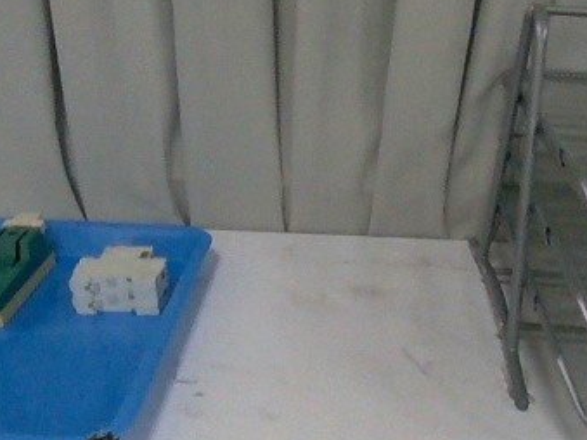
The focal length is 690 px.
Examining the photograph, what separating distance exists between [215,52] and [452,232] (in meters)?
0.308

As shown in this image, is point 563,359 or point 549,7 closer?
point 563,359

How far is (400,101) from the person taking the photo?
2.201ft

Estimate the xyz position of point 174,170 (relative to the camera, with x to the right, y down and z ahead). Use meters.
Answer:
(-0.125, -0.050, 0.747)

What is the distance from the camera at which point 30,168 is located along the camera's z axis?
2.439 ft

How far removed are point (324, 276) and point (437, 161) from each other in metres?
0.162

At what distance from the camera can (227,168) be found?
0.735 m

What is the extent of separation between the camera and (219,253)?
2.370 ft

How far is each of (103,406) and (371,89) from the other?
0.385 meters

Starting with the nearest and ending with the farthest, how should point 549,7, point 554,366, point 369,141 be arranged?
point 554,366, point 549,7, point 369,141

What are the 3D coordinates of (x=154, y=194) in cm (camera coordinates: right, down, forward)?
(-14.6, -2.5, 74.7)

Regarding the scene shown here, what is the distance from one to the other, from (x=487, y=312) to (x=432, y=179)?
15.6 cm

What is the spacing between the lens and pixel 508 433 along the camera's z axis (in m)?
0.480

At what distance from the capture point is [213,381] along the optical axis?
0.535 metres

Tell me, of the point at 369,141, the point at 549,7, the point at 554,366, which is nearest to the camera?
the point at 554,366

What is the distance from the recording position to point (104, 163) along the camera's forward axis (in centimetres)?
73.4

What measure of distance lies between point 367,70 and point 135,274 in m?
0.291

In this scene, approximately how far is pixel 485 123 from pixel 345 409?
0.332 m

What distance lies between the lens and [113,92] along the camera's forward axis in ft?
2.282

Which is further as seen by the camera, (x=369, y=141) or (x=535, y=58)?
(x=369, y=141)

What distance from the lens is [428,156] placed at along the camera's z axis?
698 mm

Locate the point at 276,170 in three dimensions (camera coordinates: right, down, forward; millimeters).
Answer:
(-17, -50, 732)
